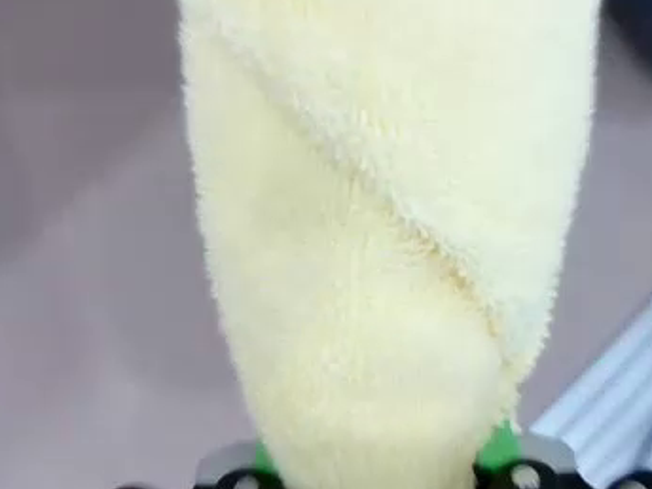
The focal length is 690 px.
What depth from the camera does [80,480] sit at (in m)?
0.283

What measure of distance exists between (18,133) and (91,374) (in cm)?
10.5

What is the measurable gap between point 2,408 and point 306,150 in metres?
0.245

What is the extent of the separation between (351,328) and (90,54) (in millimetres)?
213

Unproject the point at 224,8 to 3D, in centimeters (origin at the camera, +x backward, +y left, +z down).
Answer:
(-8.2, 1.3, -2.9)

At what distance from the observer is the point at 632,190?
1.106 feet

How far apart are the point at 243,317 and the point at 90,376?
203 millimetres

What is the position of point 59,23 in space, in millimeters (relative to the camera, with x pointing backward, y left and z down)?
(-256, 109, -88)

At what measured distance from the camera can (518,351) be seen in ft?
0.341

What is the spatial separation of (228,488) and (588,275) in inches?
10.79

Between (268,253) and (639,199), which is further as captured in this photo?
(639,199)

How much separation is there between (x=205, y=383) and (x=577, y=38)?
0.789 feet

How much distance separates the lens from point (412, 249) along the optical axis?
0.294 feet

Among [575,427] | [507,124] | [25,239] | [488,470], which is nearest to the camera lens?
[507,124]

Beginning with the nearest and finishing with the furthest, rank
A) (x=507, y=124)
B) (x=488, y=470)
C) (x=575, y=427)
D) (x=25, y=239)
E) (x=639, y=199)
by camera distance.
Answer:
(x=507, y=124)
(x=488, y=470)
(x=25, y=239)
(x=639, y=199)
(x=575, y=427)

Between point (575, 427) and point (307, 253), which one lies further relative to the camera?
point (575, 427)

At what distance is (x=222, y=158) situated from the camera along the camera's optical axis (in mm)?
93

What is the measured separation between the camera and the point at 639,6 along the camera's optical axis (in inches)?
11.27

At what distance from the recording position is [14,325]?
26.8 centimetres

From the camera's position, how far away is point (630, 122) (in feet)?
1.090

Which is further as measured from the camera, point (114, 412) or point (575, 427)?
point (575, 427)

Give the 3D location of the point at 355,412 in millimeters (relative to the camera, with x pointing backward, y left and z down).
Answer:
(-100, -4, 25)

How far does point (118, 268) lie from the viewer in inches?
10.88
